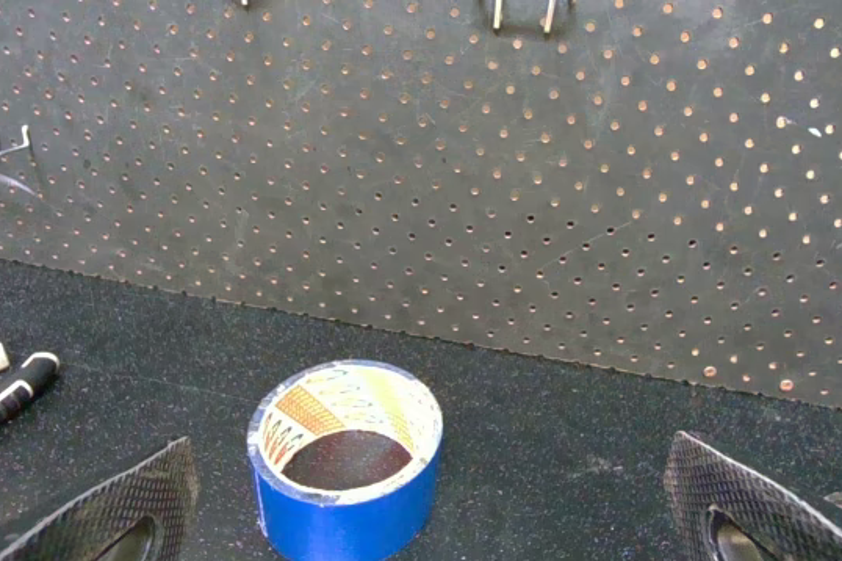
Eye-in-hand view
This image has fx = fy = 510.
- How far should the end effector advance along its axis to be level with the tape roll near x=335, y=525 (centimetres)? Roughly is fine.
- around 6 cm
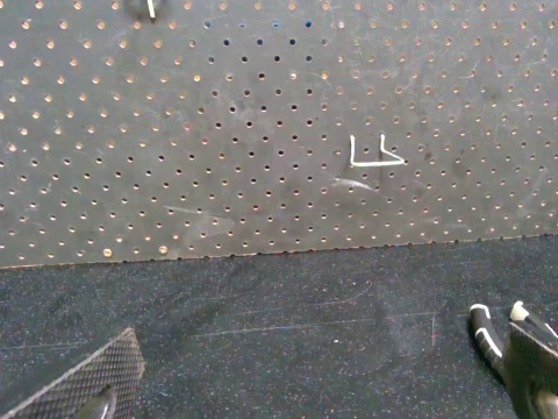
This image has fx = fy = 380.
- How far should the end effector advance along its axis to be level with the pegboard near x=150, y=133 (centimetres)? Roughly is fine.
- around 23 cm
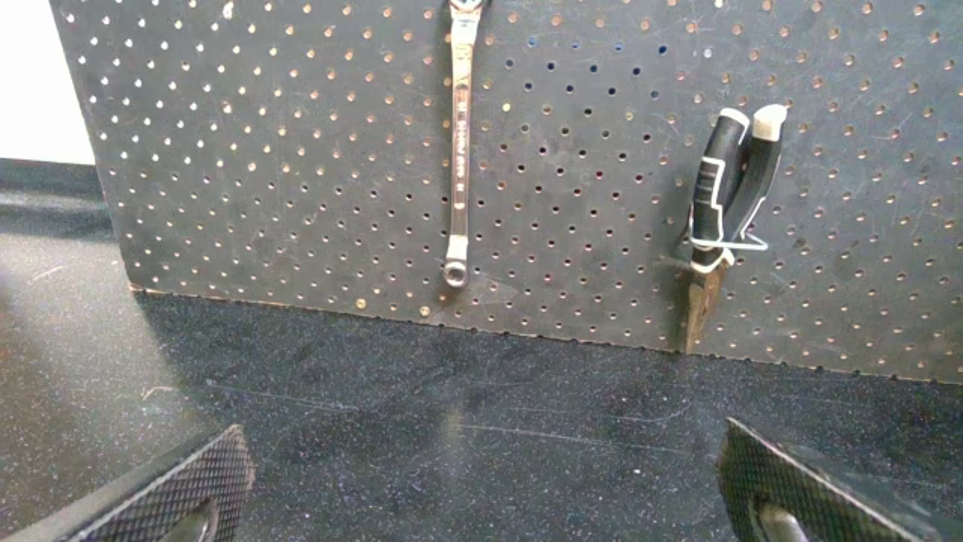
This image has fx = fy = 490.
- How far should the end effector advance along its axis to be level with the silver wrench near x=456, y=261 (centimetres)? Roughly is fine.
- around 24 cm
